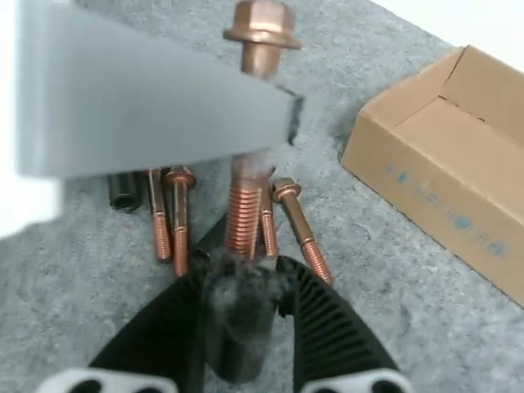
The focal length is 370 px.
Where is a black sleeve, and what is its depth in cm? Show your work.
Location: (124, 191)
Edge pixels: (109, 194), (143, 190)
Size in pixels = √((143 − 109)² + (194 − 190)²) = 34 px
Real size ≈ 2.1 cm
Depth = focal length × real size / size in pixels = 370 × 2.1 / 34 = 22.9 cm
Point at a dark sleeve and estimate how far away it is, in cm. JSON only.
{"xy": [237, 332], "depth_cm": 10.7}
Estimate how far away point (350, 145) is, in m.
0.258
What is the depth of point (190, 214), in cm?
23.3
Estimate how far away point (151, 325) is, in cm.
8.8
